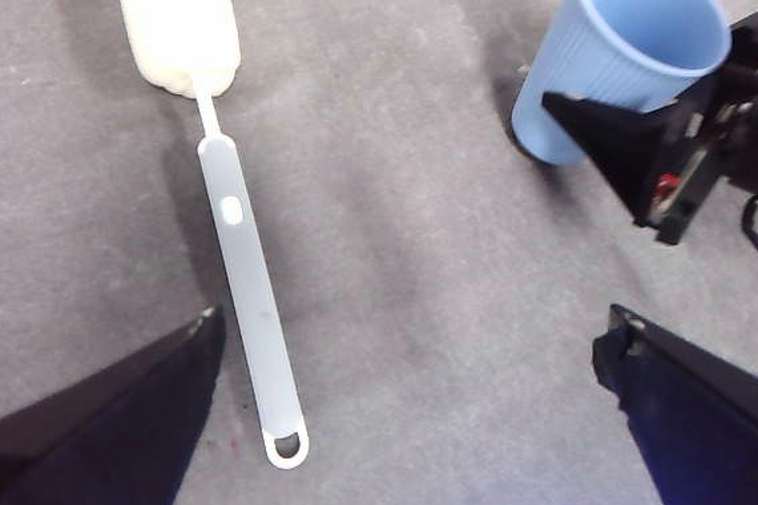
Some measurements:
Question: Is the cup near (637, 31) higher or lower than the gripper's aim point in the wrist camera, and by what distance?
A. up by 0.043 m
B. down by 0.043 m
Answer: A. up by 0.043 m

Question: Left or right of the claw is the handle near (279, 413)?
A. left
B. right
Answer: A. left

Question: What is the up/down distance the TCP must travel in the tool frame to align with the handle near (279, 413)?
A. up by 0.117 m
B. down by 0.117 m
Answer: B. down by 0.117 m

Question: Tool tip moves 0.54 m along its heading. Still short of the cup near (637, 31) afterwards?
A. No
B. Yes
Answer: A. No

